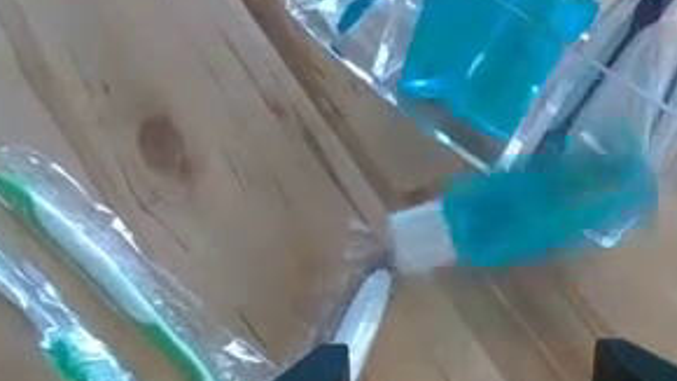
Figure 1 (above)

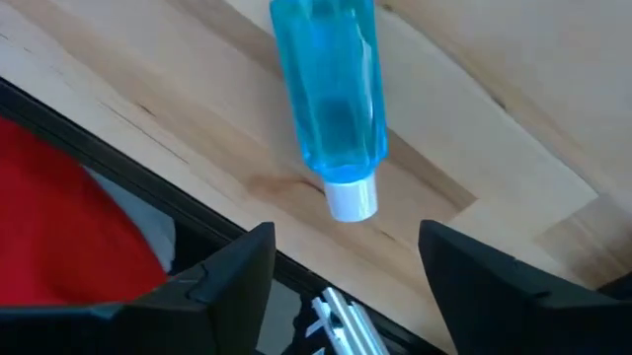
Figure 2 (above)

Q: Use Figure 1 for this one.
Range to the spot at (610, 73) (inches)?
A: ~10.7 inches
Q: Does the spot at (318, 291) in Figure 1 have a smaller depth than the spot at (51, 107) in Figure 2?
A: No
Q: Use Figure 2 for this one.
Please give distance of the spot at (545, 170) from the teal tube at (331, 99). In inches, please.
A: ~4.0 inches
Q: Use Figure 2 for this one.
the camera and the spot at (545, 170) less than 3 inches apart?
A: No
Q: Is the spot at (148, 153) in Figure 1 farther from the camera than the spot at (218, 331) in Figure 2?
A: Yes
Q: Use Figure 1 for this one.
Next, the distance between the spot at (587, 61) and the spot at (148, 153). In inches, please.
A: ~6.6 inches
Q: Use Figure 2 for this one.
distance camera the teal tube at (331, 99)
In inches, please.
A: ~4.4 inches
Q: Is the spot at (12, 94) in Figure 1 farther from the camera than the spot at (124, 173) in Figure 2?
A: Yes
